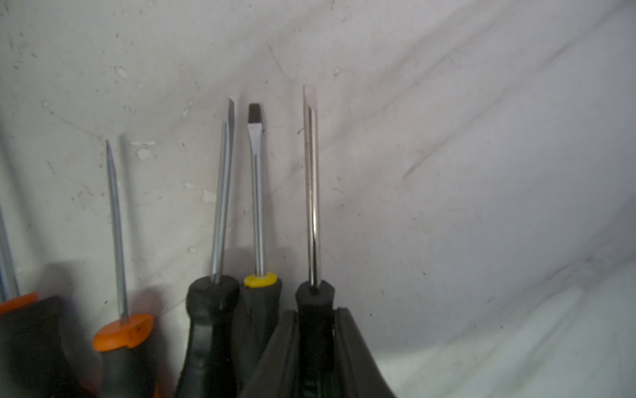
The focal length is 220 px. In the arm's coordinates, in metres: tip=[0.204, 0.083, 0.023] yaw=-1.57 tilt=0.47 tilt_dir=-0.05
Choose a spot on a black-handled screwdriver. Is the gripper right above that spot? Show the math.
Black-handled screwdriver: at (312, 206)
Where the gripper would land: (315, 308)
Offset right in the picture ≈ -0.002 m
Offset up in the picture ≈ 0.046 m
Picture right, in the arm's axes = (cos(yaw), sin(yaw)) = (cos(-1.57), sin(-1.57)) = (0.001, -1.000)
Picture up, in the arm's axes = (-sin(yaw), cos(yaw)) = (1.000, 0.001)
Move = offset right · picture right + offset up · picture up = -0.002 · (0.001, -1.000) + 0.046 · (1.000, 0.001) = (0.046, 0.002) m
Target = tip + move = (0.204, 0.083) + (0.046, 0.002) = (0.250, 0.085) m
Distance to move = √(0.046² + 0.002²) = 0.046 m
Lined up (within 0.02 m)? 0.046 ≥ 0.02, so no
